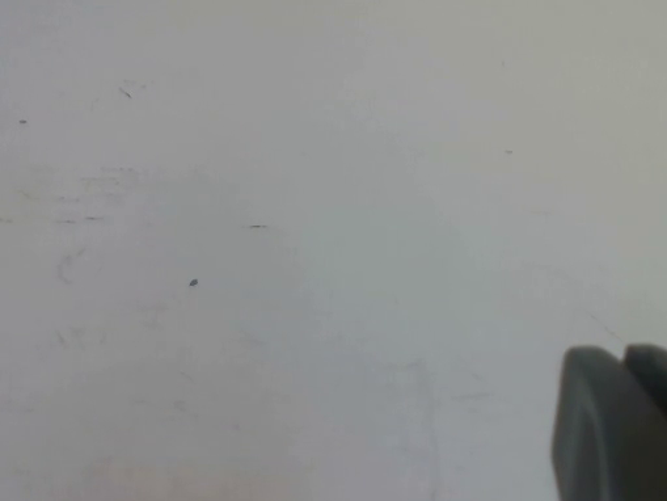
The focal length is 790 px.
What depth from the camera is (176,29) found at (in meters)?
0.511

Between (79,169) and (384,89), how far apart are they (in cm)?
18.0

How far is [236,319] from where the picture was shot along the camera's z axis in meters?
0.331

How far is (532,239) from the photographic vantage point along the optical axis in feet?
1.213

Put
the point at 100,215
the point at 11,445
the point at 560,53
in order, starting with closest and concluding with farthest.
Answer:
the point at 11,445 → the point at 100,215 → the point at 560,53

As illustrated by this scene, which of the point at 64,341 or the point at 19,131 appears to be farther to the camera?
the point at 19,131

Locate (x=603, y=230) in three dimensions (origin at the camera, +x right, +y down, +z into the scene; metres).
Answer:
(0.125, -0.009, 0.374)

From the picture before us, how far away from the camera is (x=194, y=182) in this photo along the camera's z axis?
1.314 ft

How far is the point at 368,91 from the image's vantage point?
18.33 inches

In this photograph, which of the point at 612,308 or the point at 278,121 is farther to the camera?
the point at 278,121

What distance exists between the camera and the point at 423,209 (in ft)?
1.271

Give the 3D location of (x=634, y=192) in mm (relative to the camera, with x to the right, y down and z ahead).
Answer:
(148, -29, 396)

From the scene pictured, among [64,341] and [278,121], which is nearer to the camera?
[64,341]

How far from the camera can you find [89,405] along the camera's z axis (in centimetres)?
29.5

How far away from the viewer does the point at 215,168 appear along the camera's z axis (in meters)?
0.410

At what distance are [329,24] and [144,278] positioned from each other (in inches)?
9.75

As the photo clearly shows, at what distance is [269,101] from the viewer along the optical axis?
1.500 feet

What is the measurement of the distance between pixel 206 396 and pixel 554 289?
6.12 inches

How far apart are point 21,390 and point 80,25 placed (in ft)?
0.960

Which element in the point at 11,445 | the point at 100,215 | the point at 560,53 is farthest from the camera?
the point at 560,53

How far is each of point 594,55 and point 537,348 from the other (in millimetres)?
250

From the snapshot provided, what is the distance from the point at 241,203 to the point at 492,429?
17.0cm

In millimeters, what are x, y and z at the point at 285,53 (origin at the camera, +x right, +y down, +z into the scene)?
(-30, -123, 495)
